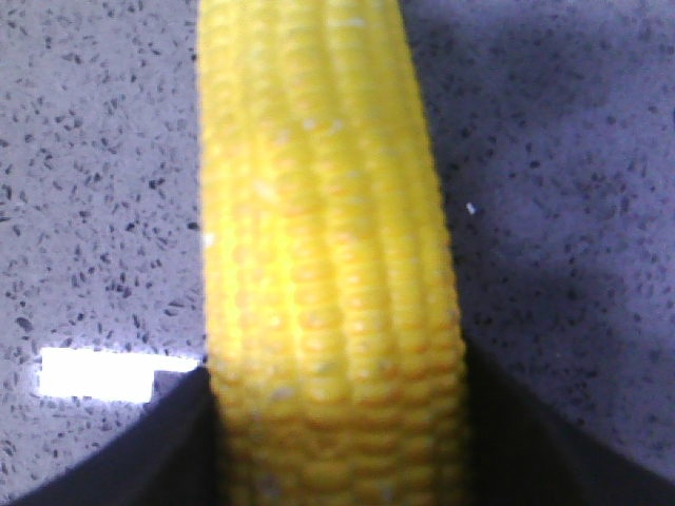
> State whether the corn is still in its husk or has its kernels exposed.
Kernels exposed
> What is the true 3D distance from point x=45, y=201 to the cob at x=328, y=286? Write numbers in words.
nine centimetres
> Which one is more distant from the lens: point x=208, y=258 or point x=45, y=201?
point x=45, y=201
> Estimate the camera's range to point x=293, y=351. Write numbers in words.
eight centimetres
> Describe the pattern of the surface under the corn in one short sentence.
The surface is greyish with dark speckles.
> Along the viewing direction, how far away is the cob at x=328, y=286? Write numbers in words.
eight centimetres
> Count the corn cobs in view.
One
